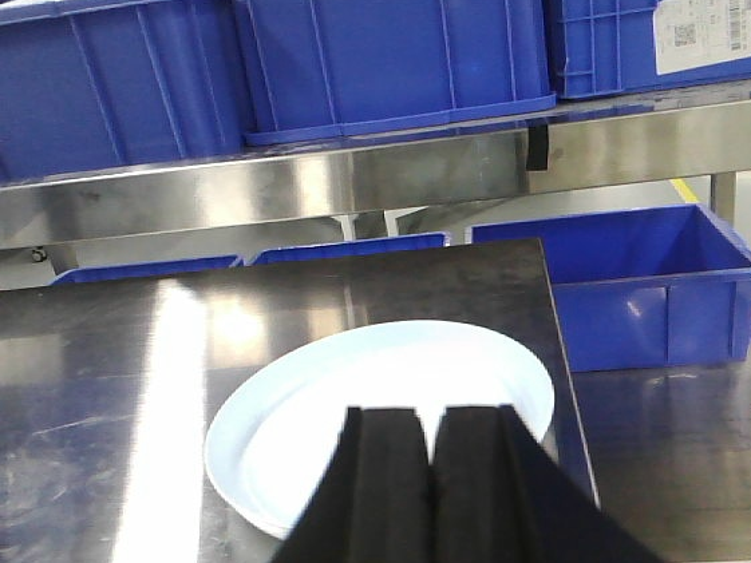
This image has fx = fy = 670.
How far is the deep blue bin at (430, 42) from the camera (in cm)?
73.3
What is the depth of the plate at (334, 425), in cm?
35.3
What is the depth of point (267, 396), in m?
0.394
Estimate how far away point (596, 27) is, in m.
0.695
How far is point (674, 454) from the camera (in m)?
0.944
